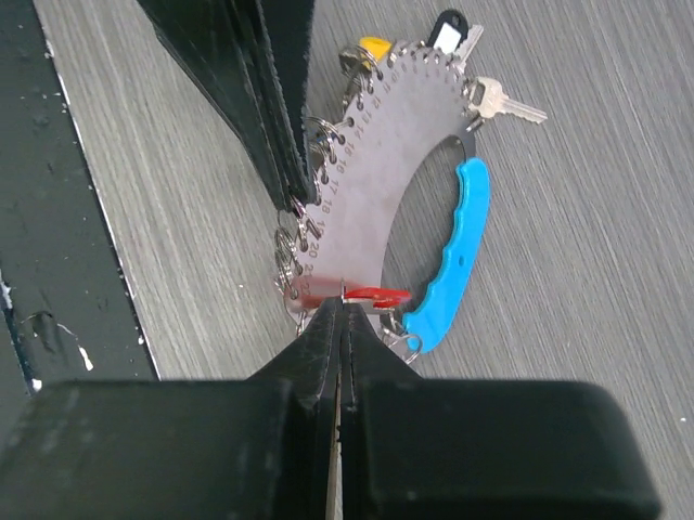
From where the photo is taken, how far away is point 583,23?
10.79 inches

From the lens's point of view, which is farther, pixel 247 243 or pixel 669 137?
pixel 669 137

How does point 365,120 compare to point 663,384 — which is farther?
point 663,384

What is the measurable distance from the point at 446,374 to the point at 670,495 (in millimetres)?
163

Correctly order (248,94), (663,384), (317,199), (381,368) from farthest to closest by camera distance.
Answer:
(663,384) → (317,199) → (248,94) → (381,368)

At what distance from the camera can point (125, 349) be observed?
0.229 m

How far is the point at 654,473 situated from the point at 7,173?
1.365 ft

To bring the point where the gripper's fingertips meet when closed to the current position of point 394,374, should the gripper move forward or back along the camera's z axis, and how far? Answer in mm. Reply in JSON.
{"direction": "back", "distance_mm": 67}

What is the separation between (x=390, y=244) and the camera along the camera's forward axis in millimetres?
250

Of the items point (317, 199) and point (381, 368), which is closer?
point (381, 368)

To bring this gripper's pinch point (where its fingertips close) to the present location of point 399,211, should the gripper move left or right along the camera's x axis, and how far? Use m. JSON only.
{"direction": "right", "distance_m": 0.033}

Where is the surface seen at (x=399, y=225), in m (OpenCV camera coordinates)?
(0.030, -0.020, 0.251)

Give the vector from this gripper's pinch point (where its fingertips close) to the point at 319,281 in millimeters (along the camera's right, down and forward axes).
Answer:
(-9, -9, 21)

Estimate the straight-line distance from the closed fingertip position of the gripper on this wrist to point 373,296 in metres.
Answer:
0.024

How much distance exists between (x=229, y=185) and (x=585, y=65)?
23.8 centimetres

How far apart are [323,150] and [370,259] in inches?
2.01

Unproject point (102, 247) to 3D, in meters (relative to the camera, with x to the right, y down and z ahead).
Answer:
(-0.135, -0.007, 0.231)

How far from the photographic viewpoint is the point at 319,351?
0.095 metres

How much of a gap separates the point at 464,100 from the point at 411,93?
4.7 cm

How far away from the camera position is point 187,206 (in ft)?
0.779

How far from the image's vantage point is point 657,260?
0.270 m

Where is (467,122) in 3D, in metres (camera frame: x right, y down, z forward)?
(0.068, -0.078, 0.241)

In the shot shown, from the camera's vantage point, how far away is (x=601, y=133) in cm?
27.1

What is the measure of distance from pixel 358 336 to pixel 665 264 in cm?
26.1

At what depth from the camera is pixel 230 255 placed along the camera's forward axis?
239mm

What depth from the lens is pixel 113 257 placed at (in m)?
0.231

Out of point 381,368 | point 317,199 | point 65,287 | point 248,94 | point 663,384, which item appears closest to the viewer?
point 381,368
